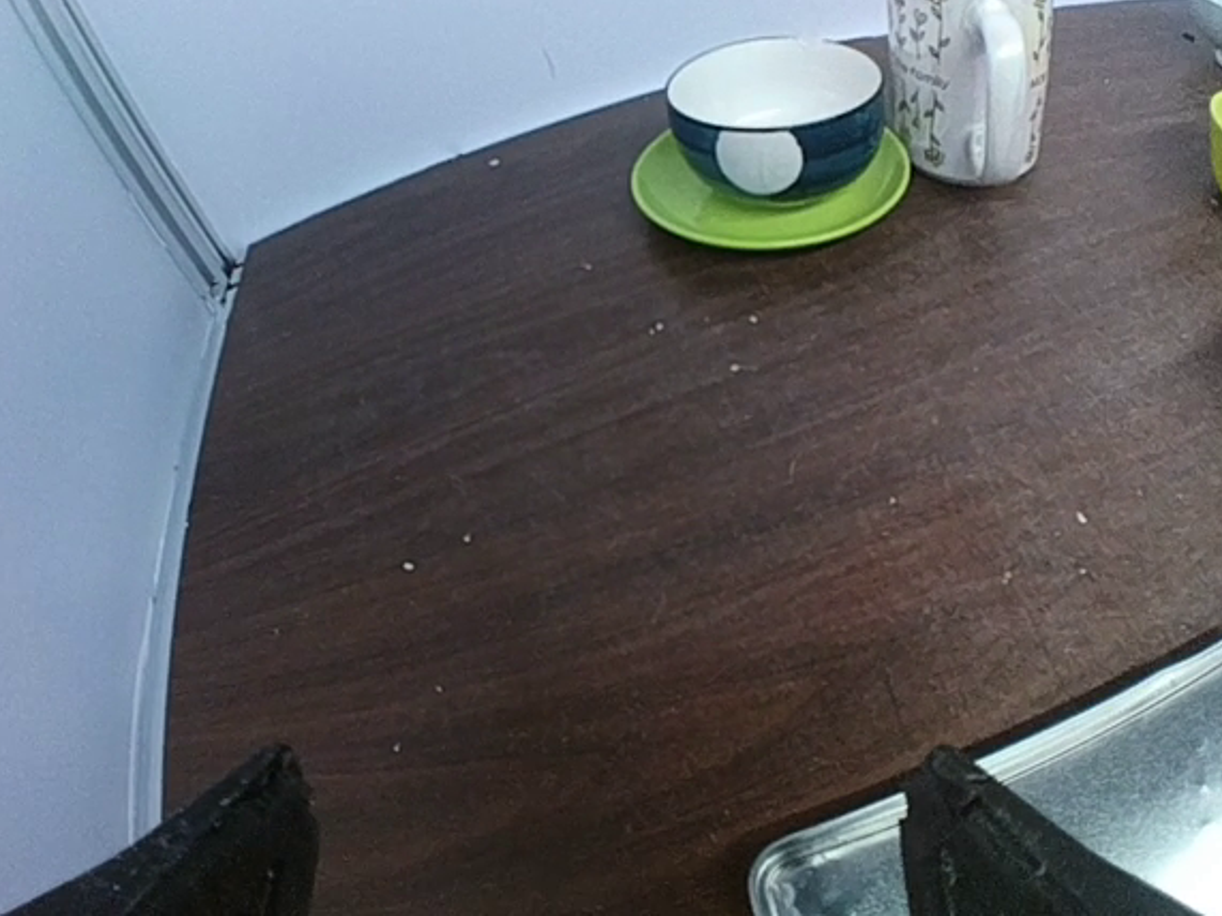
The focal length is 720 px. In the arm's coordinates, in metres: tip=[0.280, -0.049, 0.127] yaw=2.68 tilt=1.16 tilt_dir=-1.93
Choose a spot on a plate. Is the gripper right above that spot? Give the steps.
Plate: pixel (670, 193)
Going straight down, the gripper lands at: (702, 873)
Gap right in the image ≈ 0.012 m (measured parallel to the ground, though from here the point appears left of the landing spot)
Gap up in the image ≈ 0.313 m
Image right, in the arm's axes = (cos(yaw), sin(yaw)) = (cos(2.68), sin(2.68)) = (-0.895, 0.445)
Image up, in the arm's axes = (-sin(yaw), cos(yaw)) = (-0.445, -0.895)
Move = gap right × image right + gap up × image up = 0.012 × (-0.895, 0.445) + 0.313 × (-0.445, -0.895) = (-0.150, -0.275) m
New position = tip + move = (0.280, -0.049) + (-0.150, -0.275) = (0.130, -0.324) m
Distance to move = √((-0.150)² + (-0.275)²) = 0.313 m
Lined up (within 0.02 m)? 0.313 ≥ 0.02, so no
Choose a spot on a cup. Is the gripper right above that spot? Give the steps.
Cup: pixel (970, 5)
Going straight down, the gripper lands at: (702, 873)
Gap right in the image ≈ 0.169 m
Gap up in the image ≈ 0.293 m
Image right, in the arm's axes = (cos(yaw), sin(yaw)) = (cos(2.68), sin(2.68)) = (-0.895, 0.445)
Image up, in the arm's axes = (-sin(yaw), cos(yaw)) = (-0.445, -0.895)
Move = gap right × image right + gap up × image up = 0.169 × (-0.895, 0.445) + 0.293 × (-0.445, -0.895) = (-0.282, -0.187) m
New position = tip + move = (0.280, -0.049) + (-0.282, -0.187) = (-0.002, -0.236) m
Distance to move = √((-0.282)² + (-0.187)²) = 0.338 m
Lined up (within 0.02 m)? 0.338 ≥ 0.02, so no
